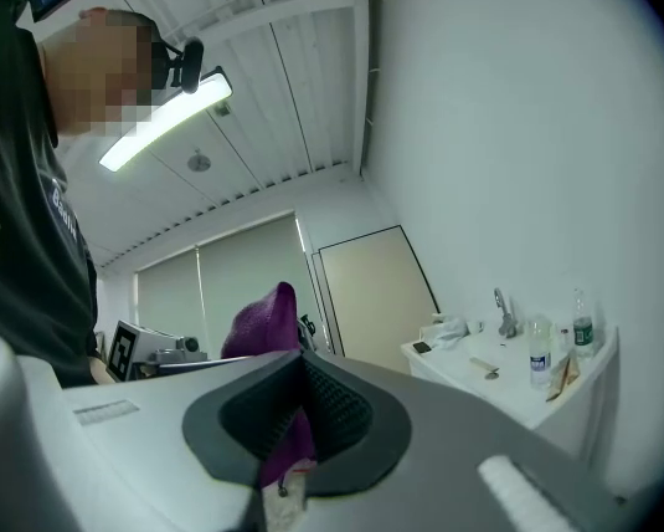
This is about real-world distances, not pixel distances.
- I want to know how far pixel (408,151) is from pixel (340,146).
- 1.09 m
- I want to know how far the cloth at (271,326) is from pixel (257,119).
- 1.98 m
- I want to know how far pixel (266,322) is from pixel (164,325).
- 3.67 m
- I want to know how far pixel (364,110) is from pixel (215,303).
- 3.04 m
